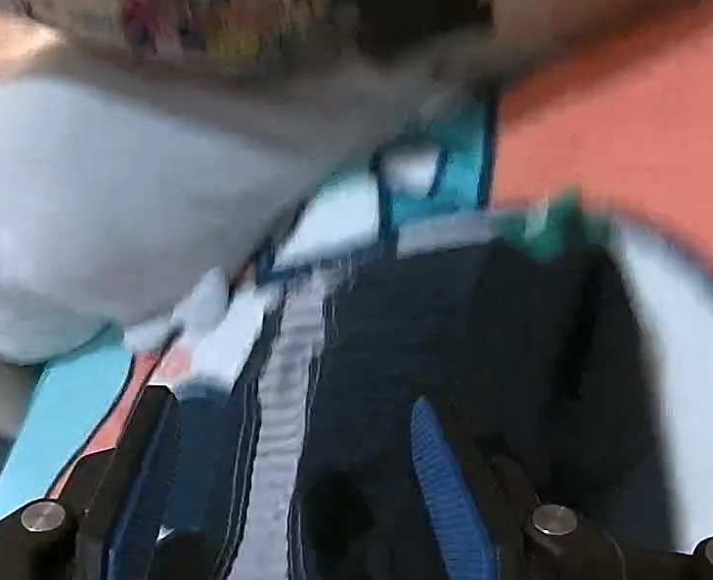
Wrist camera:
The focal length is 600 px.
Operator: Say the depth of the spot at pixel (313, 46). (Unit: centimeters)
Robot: ~25.0 cm.
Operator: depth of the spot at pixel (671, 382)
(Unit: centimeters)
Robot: ~16.3 cm.
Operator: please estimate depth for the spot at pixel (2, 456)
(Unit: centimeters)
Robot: ~87.2 cm.
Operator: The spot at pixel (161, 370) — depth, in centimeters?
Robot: ~36.4 cm.
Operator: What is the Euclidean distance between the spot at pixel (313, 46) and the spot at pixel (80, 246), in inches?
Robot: ~7.0 in.
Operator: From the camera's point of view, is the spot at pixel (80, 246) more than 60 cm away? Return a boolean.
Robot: False
